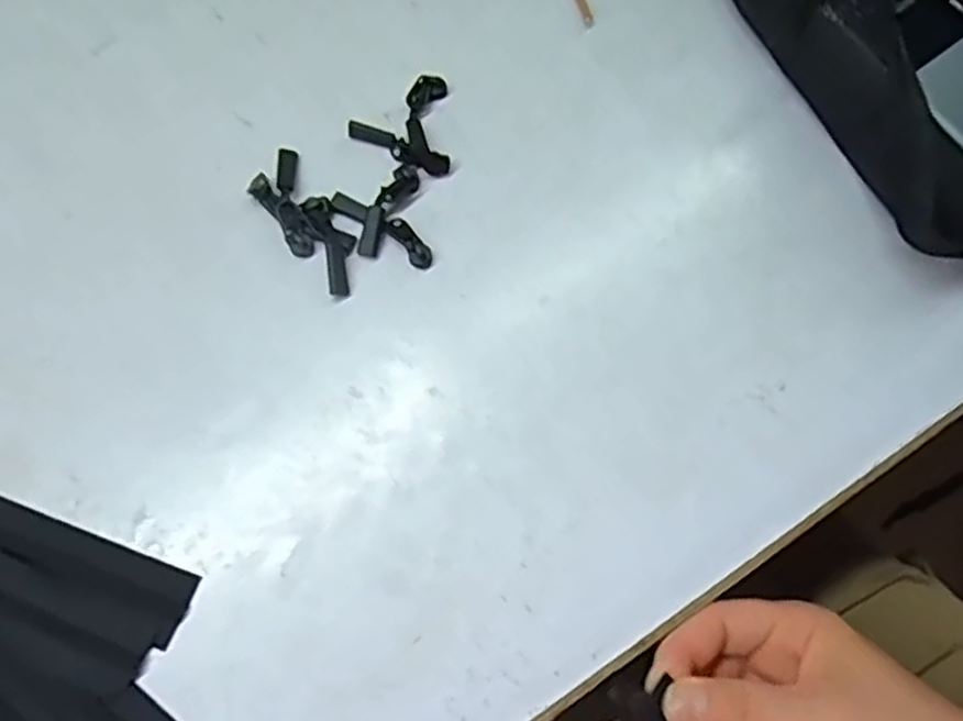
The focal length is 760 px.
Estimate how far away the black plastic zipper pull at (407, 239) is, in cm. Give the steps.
Opposite edges: (390, 219), (429, 267)
Physical size ≈ 2.9 cm
Size in the image = √((429 - 390)² + (267 - 219)²) = 62 px
Depth = focal length · physical size / size in the image = 760 · 2.9 / 62 = 35.5 cm
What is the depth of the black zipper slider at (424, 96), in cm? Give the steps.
Opposite edges: (406, 103), (444, 79)
Physical size ≈ 2.2 cm
Size in the image = √((444 - 406)² + (103 - 79)²) = 45 px
Depth = focal length · physical size / size in the image = 760 · 2.2 / 45 = 37.2 cm
